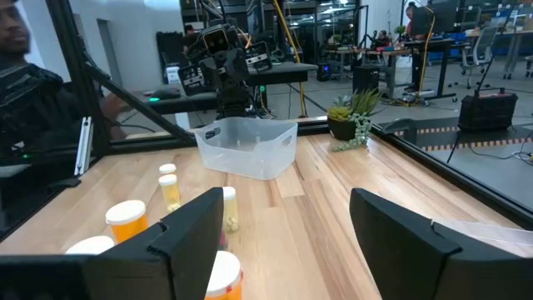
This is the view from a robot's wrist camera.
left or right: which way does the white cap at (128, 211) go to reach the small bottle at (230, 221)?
right

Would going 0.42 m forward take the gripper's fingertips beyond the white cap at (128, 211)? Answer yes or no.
yes

